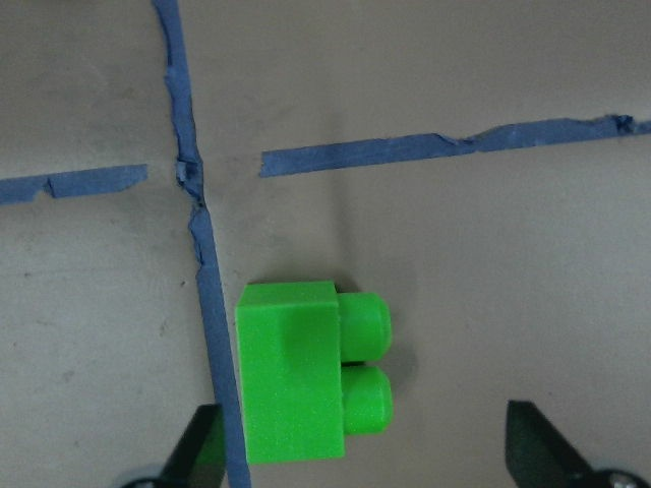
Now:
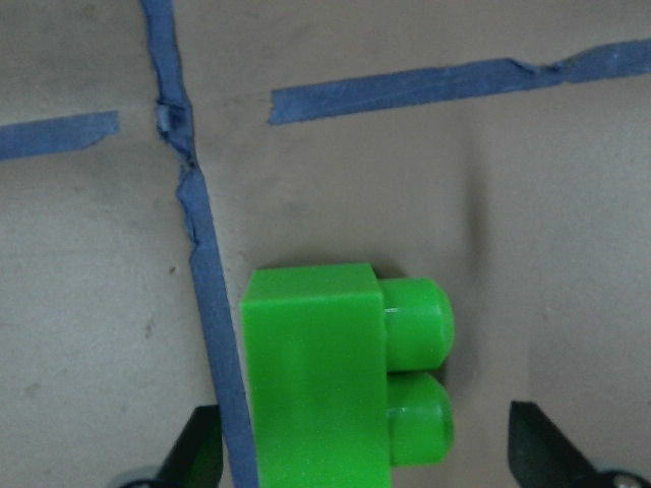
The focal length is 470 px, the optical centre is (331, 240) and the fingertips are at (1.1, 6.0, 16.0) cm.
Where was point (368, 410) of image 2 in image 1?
[328, 392]
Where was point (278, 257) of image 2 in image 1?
[263, 275]
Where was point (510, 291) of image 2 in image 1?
[438, 303]
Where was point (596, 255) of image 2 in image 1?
[504, 279]
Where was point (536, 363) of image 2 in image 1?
[460, 360]
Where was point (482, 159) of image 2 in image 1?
[417, 205]
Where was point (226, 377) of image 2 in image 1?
[221, 368]
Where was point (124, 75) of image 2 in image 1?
[153, 139]
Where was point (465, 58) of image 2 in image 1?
[404, 132]
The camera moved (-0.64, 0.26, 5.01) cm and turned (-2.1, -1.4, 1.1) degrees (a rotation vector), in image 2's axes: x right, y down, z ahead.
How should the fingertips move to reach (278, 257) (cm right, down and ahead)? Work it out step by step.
In image 1: (263, 275)
Lens distortion: small
Corrected for the turn = (263, 275) rotated by (2.1, 1.4, -1.1) degrees = (275, 259)
Disparity in x = 275 - 278 = -3 px, too small to triangulate
Depth by eye ≈ 15.4 cm
Right of the camera = (x - centre x) * depth / focal length = (278 - 331) * 15.4 / 470 = -1.7 cm
Down from the camera = (y - centre y) * depth / focal length = (257 - 240) * 15.4 / 470 = 0.6 cm
Offset = (right, down, depth) - fingertips = (-1.7, 0.6, 15.4) - (1.1, 6.0, 16.0) = (-2.8, -5.4, -0.6) cm
Is that point where the fingertips would close? no
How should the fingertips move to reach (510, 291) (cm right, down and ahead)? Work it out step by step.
In image 1: (438, 303)
Lens distortion: small
Corrected for the turn = (438, 303) rotated by (2.1, 1.4, -1.1) degrees = (451, 284)
Disparity in x = 451 - 510 = -59 px
Pixels from centre = 451 - 331 = 120 px
Depth = (focal length * move right - pixels from centre * move ahead) / disparity = (470 * (-0.64) - 120 * 5.01) / (-59) = (-300.8 - 601.2) / (-59) = -902 / (-59) = 15.3 cm
Right of the camera = (x - centre x) * depth / focal length = (510 - 331) * 15.3 / 470 = 5.8 cm
Down from the camera = (y - centre y) * depth / focal length = (291 - 240) * 15.3 / 470 = 1.7 cm
Offset = (right, down, depth) - fingertips = (5.8, 1.7, 15.3) - (1.1, 6.0, 16.0) = (4.7, -4.3, -0.7) cm
Is that point where the fingertips would close? no
